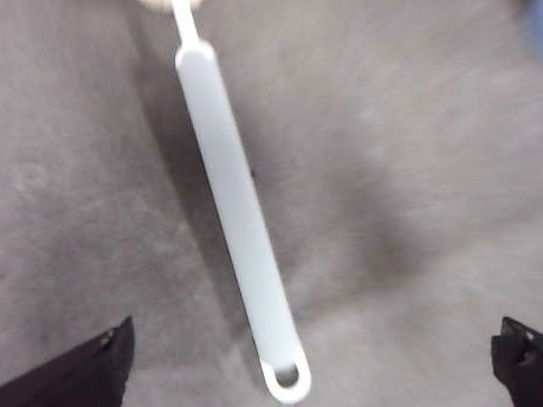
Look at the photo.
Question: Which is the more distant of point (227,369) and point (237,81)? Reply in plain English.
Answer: I'd go with point (237,81).

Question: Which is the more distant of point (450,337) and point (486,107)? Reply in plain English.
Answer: I'd go with point (486,107).

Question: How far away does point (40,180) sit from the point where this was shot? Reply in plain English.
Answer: That's 26.2 centimeters.

